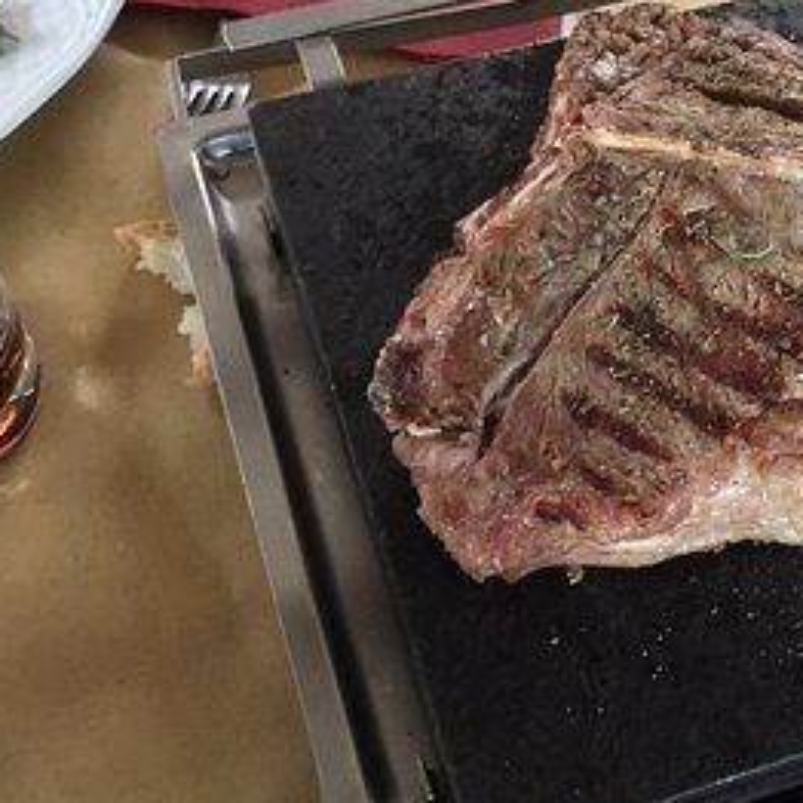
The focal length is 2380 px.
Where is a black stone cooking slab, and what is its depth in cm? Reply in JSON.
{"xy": [767, 620], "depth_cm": 69.1}
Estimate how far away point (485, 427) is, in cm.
70.4
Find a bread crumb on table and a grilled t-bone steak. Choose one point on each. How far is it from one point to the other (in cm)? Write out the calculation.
Bread crumb on table: at (176, 274), depth ≈ 82.9 cm
Grilled t-bone steak: at (764, 323), depth ≈ 69.9 cm
Gap across the image ≈ 19.7 cm
Depth gap = 82.9 - 69.9 = 13.0 cm
Total distance = √(gap across the image² + depth gap²) = √(19.7² + 13.0²) = 23.6 cm
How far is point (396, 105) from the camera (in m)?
0.79
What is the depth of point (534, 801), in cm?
65.8
